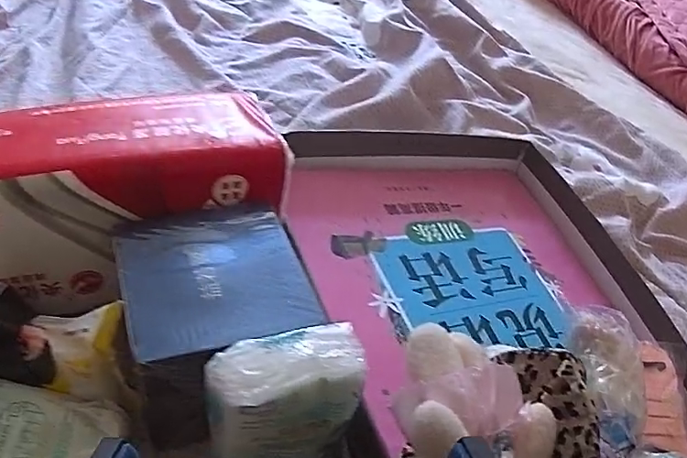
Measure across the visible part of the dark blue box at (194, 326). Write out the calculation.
Real span: about 7.4 cm
Endpoints: (128, 340), (318, 302)
Apparent span = sqrt((318 - 128)^2 + (340 - 302)^2) = 194 px
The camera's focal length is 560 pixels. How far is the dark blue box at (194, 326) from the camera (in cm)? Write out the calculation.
Distance from the camera = focal length * real span / apparent span = 560 * 7.4 / 194 = 21.4 cm
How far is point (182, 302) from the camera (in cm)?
20.9
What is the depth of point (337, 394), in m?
0.197
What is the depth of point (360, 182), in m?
0.356
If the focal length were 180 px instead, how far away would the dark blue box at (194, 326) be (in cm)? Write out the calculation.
Distance from the camera = focal length * real span / apparent span = 180 * 7.4 / 194 = 6.9 cm
